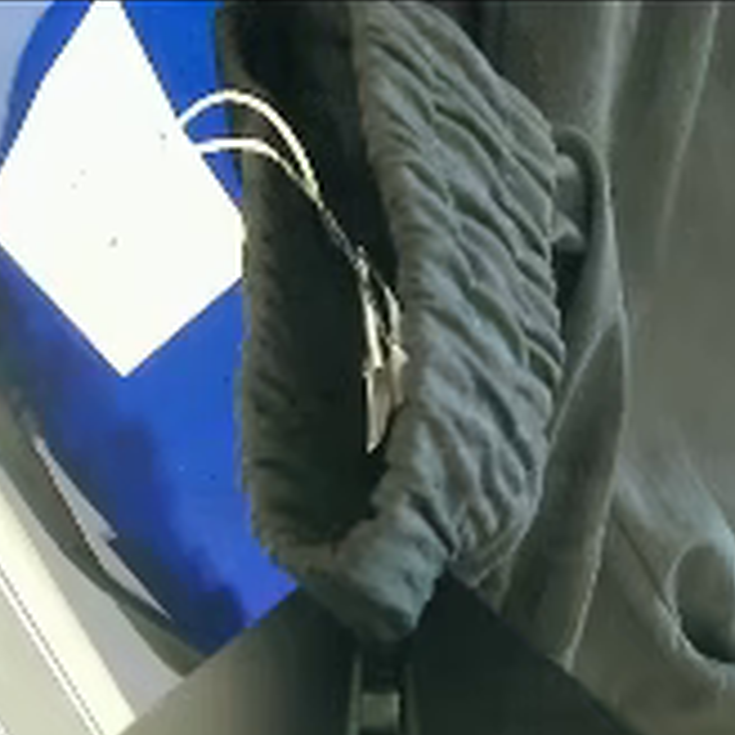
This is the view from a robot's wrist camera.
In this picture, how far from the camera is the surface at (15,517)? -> 28.0 cm
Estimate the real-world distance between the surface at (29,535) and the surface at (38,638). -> 2.8 cm
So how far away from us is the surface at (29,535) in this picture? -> 28.1 cm
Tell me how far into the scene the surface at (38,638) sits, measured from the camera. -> 28.3 cm
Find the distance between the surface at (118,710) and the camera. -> 29.3 cm
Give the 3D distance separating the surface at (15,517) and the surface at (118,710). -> 6.1 cm
